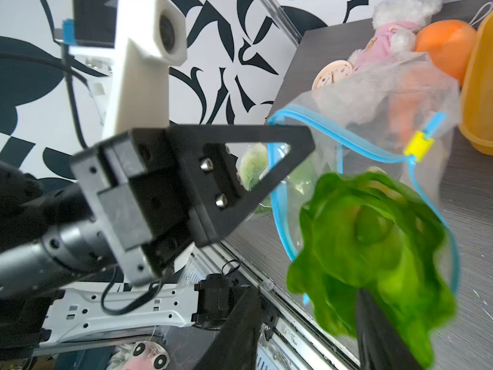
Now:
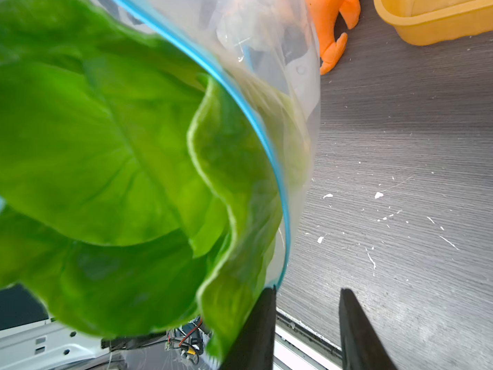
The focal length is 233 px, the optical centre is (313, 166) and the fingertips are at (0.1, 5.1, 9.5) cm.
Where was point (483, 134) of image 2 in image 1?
out of view
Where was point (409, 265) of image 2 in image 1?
[452, 325]
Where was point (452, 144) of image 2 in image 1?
out of view
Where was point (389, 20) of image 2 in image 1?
[468, 138]
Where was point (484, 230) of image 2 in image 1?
out of view
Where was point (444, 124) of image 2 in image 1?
out of view
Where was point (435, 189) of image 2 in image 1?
[483, 269]
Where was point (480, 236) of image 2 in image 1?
out of view
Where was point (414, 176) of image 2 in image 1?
[466, 254]
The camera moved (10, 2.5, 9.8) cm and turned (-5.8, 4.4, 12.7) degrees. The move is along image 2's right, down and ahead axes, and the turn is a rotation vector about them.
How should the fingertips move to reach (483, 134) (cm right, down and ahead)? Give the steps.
In image 1: out of view, so can't triangulate
Depth by eye ~ 24.5 cm
Right of the camera ~ 18.0 cm
Down from the camera ~ -3.1 cm
Offset = (right, down, depth) - fingertips = (18.0, -3.1, 24.5) - (0.1, 5.1, 9.5) = (17.9, -8.2, 15.0) cm
Between the fingers? no
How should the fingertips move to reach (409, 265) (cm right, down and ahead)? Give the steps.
In image 1: (452, 325)
Lens distortion: small
With the camera's turn undone = (452, 325) rotated by (5.8, -4.4, -12.7) degrees = (448, 258)
Parallax in x = 448 - 409 = 39 px
Pixels from centre = 448 - 313 = 135 px
Depth = (focal length * move right - pixels from centre * move ahead) / parallax = (233 * 10 - 135 * 9.8) / 39 = (2330 - 1323) / 39 = 1007 / 39 = 25.8 cm
Right of the camera ~ 10.7 cm
Down from the camera ~ 10.2 cm
Offset = (right, down, depth) - fingertips = (10.7, 10.2, 25.8) - (0.1, 5.1, 9.5) = (10.6, 5.1, 16.3) cm
Between the fingers? no
